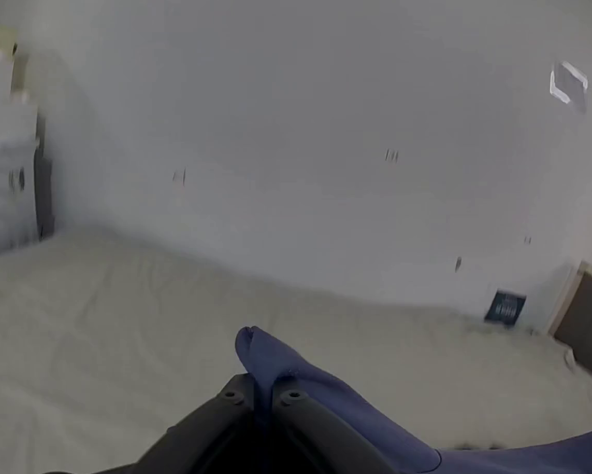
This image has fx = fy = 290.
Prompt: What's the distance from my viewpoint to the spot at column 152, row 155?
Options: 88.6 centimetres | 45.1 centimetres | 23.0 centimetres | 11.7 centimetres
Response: 88.6 centimetres

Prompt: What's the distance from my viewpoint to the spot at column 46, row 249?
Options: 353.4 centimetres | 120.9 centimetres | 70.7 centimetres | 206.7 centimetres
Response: 70.7 centimetres

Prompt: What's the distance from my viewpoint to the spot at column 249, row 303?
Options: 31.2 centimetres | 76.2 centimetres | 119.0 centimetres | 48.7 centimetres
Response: 76.2 centimetres

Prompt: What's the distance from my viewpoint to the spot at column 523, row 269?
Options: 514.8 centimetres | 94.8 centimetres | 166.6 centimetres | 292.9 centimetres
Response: 94.8 centimetres

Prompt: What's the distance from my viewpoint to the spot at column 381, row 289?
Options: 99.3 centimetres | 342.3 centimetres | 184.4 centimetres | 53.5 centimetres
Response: 99.3 centimetres

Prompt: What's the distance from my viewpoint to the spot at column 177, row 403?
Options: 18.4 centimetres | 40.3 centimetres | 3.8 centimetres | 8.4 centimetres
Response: 40.3 centimetres

